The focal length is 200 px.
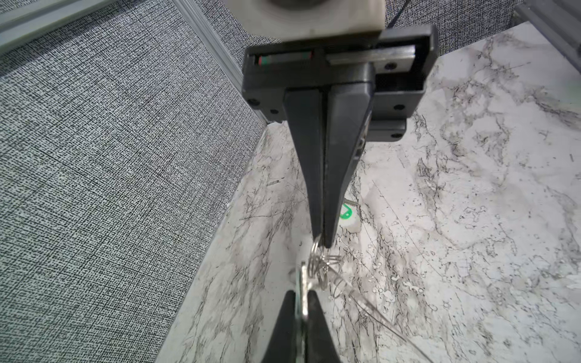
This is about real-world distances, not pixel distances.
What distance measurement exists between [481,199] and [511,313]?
0.417ft

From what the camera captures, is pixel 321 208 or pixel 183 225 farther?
pixel 183 225

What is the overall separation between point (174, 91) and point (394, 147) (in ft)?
1.878

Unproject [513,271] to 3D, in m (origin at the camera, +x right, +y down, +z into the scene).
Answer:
(0.230, 0.085, 0.217)

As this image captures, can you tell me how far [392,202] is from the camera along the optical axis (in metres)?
0.334

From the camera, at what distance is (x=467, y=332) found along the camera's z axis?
210 millimetres

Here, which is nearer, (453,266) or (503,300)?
(503,300)

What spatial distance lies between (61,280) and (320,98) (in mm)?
524

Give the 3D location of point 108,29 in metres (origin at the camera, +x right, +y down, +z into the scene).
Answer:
(-0.415, -0.319, 0.442)

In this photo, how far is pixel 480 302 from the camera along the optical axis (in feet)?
0.711

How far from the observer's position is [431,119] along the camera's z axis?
38.9 cm

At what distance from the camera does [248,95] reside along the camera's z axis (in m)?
0.115

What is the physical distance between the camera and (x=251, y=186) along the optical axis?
0.586m

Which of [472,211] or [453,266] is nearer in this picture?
[453,266]

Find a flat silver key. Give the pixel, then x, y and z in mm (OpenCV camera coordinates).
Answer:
(304, 283), at (2, 39, 87)

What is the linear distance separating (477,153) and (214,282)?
1.751ft

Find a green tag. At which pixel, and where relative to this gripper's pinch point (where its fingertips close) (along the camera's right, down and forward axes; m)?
[346,215], offset (0.085, -0.002, 0.272)

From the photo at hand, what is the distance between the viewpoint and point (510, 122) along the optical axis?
31.0 cm

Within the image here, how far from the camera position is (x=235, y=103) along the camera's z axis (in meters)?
0.725
